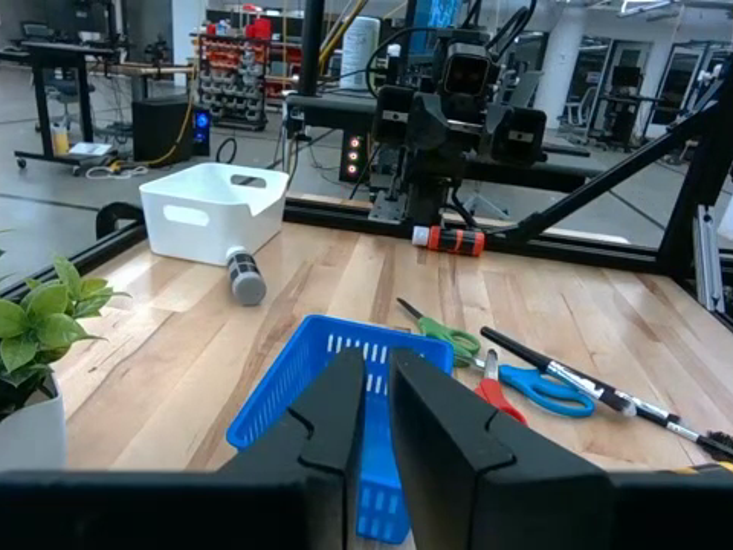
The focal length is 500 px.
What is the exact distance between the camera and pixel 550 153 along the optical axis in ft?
4.340

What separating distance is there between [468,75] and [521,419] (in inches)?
14.82

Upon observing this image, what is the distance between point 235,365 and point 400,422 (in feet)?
1.112

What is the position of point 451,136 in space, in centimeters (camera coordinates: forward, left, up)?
(56.9, -9.5, 15.6)

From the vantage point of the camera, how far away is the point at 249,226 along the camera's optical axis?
0.593 meters

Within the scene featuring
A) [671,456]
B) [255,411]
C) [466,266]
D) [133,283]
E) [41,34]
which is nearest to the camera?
[255,411]

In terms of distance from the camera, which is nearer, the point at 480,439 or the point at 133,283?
the point at 480,439

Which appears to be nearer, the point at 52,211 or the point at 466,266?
the point at 466,266

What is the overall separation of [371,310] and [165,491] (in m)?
0.498

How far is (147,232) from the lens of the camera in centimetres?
63.8

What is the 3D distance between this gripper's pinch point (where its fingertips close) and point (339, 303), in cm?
42.9

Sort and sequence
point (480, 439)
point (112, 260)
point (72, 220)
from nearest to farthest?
point (480, 439) → point (112, 260) → point (72, 220)

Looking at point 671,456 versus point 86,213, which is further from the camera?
point 86,213

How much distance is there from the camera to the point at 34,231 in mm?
2748

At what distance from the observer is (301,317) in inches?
19.75

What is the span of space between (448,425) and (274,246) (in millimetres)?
619

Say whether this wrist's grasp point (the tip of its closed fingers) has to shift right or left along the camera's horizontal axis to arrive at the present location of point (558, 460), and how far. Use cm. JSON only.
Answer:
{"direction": "right", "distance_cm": 2.1}

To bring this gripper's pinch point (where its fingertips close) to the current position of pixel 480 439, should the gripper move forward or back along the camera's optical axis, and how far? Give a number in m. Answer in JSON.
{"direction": "back", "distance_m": 0.043}

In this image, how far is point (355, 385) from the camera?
0.084 m

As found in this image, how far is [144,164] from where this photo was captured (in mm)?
4394

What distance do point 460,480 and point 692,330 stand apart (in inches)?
24.60

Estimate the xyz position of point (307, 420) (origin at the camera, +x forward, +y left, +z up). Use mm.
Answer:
(70, 8, -21)

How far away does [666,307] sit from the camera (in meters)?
0.633

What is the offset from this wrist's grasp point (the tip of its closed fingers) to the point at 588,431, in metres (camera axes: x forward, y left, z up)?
(0.276, -0.166, -0.099)

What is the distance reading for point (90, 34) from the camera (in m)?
3.866

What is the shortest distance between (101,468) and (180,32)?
526.7 cm

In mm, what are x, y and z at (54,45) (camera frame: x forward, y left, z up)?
(3631, 2404, 1770)
